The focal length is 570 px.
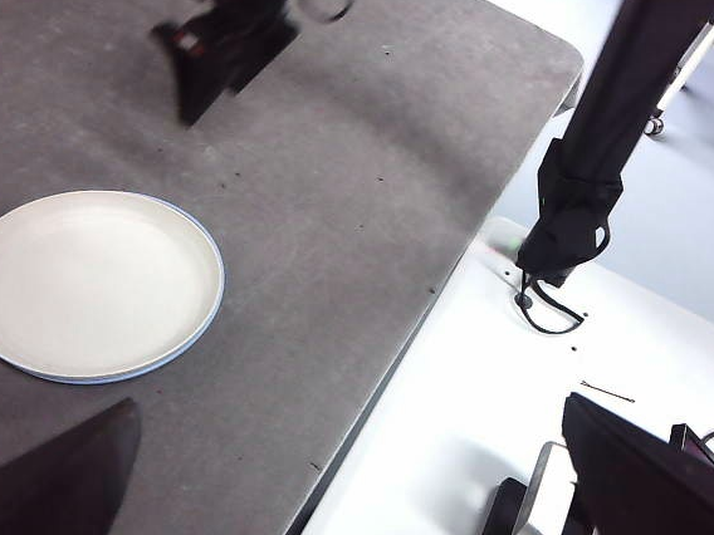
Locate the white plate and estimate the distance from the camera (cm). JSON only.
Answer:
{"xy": [86, 281], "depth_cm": 50.9}

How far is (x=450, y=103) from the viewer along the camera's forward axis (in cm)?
79.5

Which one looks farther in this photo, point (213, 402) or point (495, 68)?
point (495, 68)

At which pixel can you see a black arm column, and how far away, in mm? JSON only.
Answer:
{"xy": [583, 199], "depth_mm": 524}

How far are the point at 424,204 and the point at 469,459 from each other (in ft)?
0.982

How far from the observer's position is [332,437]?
1.560ft

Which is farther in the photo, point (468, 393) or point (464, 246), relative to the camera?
point (464, 246)

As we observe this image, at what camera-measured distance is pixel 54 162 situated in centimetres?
58.6

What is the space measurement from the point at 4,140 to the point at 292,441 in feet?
1.417

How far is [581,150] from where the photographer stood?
20.09 inches

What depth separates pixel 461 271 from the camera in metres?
0.608

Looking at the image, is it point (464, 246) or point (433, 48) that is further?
point (433, 48)

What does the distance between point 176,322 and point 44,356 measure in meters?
0.104

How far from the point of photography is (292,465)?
0.455 meters

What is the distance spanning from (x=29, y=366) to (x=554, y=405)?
45.2cm

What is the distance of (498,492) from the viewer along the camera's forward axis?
0.459 meters

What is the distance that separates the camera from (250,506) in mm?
430

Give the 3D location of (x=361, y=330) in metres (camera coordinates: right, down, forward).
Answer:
(0.004, 0.061, 0.544)

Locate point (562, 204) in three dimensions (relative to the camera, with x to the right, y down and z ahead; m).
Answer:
(0.192, -0.059, 0.536)
